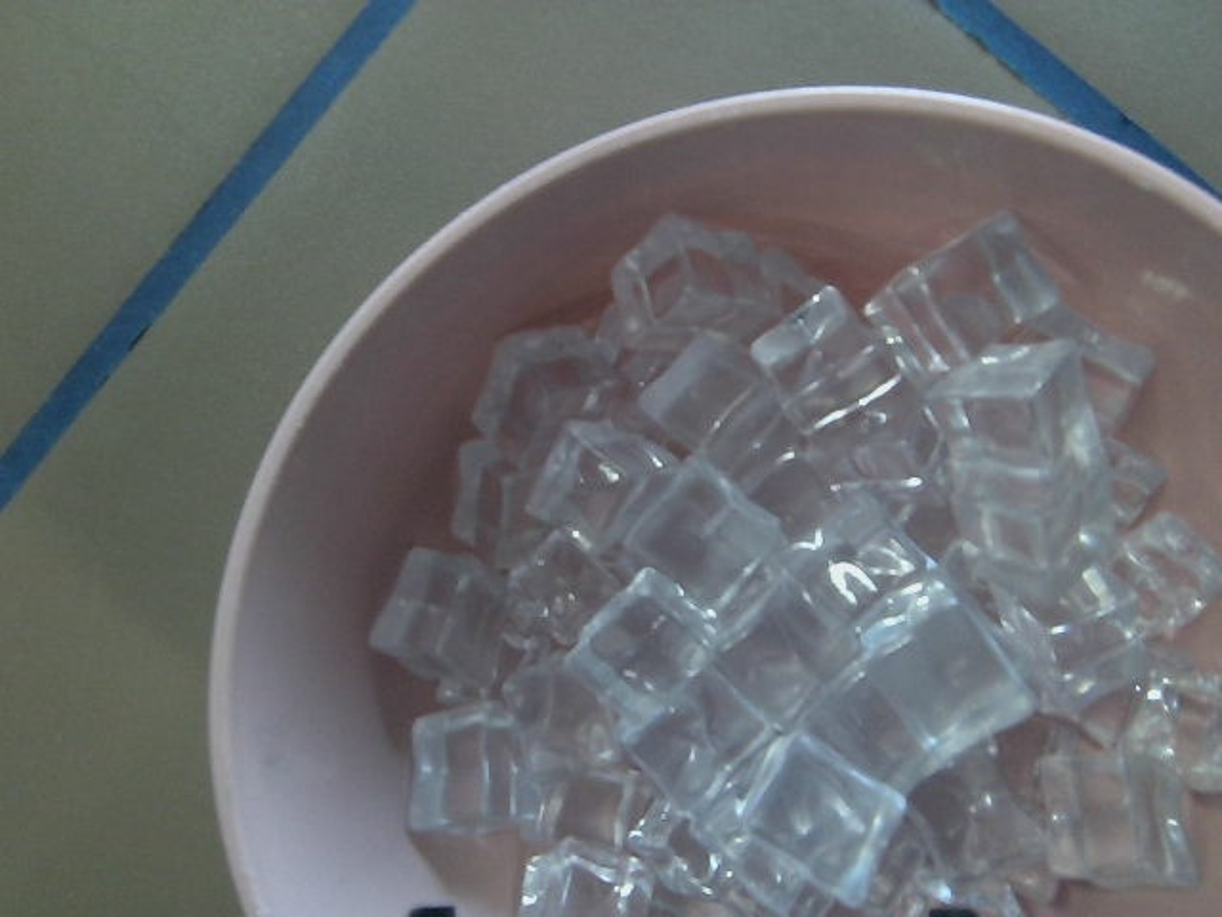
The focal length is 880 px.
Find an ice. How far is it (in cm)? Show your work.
Position in the image: (464, 746)
Edge pixels: (464, 707), (464, 833)
Span in the image = 833 − 707 = 126 px
Real span ≈ 2.7 cm
Depth = focal length × real span ÷ span in the image = 880 × 2.7 ÷ 126 = 18.9 cm
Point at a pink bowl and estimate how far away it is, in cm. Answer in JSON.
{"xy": [860, 180], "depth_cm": 15.8}
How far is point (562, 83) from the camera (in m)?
0.236
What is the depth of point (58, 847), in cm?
25.2
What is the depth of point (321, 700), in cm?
17.2
